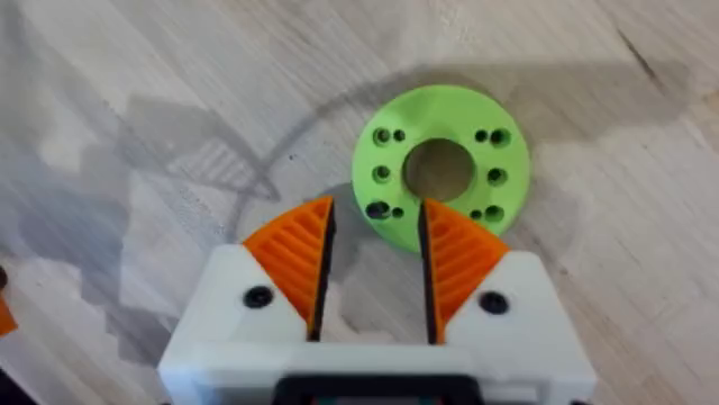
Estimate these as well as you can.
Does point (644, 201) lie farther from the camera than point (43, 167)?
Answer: nope
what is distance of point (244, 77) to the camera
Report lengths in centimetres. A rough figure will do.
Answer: 23cm
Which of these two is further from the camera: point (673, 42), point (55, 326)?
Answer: point (55, 326)
